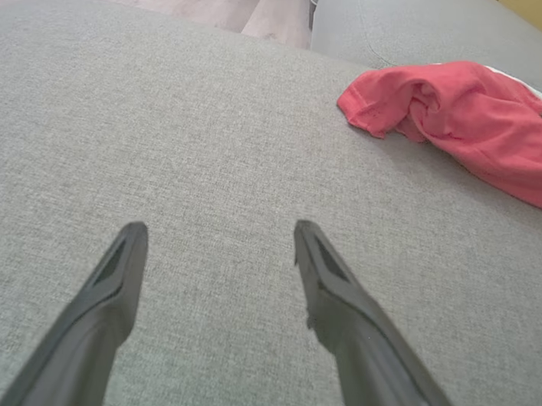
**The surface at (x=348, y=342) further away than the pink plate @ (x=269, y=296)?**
Not in frame.

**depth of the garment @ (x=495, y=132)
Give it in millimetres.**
247 mm.

